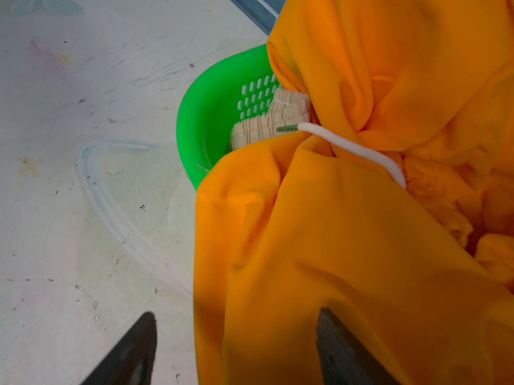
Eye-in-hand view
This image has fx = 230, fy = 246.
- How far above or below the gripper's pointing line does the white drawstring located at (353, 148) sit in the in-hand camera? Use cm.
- 4.8 cm up
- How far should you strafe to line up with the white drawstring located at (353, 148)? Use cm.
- 7.0 cm right
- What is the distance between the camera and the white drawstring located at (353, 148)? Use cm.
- 12.8 cm
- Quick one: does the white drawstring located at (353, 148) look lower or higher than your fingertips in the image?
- higher
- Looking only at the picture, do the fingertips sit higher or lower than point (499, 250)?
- lower
